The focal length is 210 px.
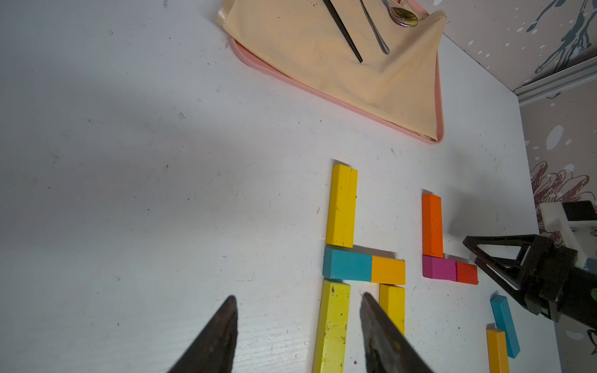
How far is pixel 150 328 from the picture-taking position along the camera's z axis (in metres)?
0.16

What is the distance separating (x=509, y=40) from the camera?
0.54 metres

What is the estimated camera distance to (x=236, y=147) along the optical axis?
216 mm

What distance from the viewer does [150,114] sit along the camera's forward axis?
18.5 centimetres

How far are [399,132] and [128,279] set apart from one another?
14.81 inches

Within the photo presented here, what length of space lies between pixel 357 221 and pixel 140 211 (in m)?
0.23

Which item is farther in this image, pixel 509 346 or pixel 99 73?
pixel 509 346

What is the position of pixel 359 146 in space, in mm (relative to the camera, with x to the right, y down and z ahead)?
(85, -53, 297)

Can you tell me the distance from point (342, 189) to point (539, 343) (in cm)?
58.9

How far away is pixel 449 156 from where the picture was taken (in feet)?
1.33

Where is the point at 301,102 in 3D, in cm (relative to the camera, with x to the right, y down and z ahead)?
(0.4, -9.8, 26.3)

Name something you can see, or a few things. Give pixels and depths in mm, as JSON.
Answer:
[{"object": "yellow-and-teal letter", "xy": [346, 266], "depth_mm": 240}]

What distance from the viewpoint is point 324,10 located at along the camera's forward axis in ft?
0.98

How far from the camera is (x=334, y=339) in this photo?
0.725ft

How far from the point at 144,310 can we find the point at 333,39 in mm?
355

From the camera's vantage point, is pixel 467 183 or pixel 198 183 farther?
pixel 467 183

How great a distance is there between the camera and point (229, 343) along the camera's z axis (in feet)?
0.28
